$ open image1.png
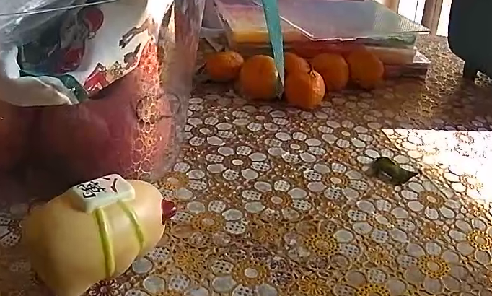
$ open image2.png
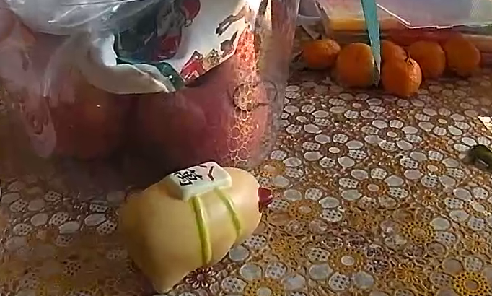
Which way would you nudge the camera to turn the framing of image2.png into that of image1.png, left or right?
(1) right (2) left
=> (1)
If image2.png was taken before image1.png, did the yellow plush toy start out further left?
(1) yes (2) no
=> (2)
